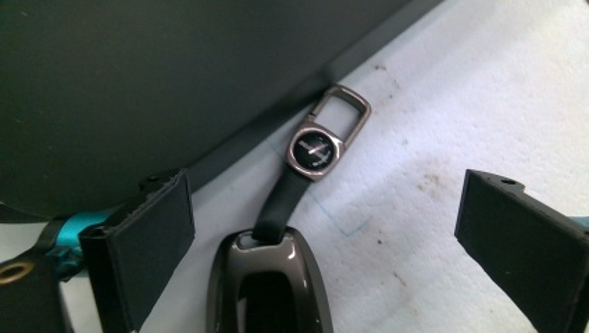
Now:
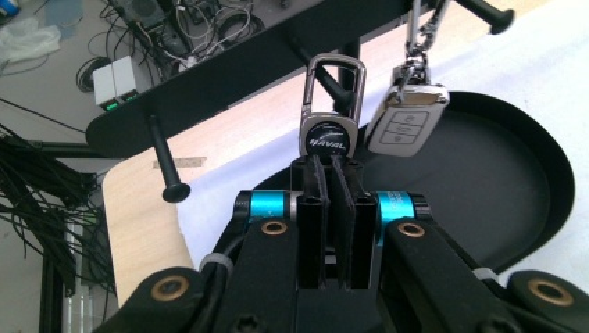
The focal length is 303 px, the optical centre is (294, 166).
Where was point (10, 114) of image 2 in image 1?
out of view
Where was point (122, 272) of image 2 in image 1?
out of view
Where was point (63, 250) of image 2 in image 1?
out of view
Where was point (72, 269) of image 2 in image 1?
out of view
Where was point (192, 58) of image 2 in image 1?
out of view
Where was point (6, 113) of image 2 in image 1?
out of view
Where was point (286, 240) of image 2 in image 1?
on the gripper
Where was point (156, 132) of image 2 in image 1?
out of view
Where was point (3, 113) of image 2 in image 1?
out of view
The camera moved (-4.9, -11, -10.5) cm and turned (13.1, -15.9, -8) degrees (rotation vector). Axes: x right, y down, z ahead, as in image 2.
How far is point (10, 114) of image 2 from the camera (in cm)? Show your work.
Same point in image 1: out of view, so can't triangulate
Estimated depth: about 145.4 cm
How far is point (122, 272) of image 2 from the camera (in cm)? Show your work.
Same point in image 1: out of view, so can't triangulate
Estimated depth: about 30.9 cm
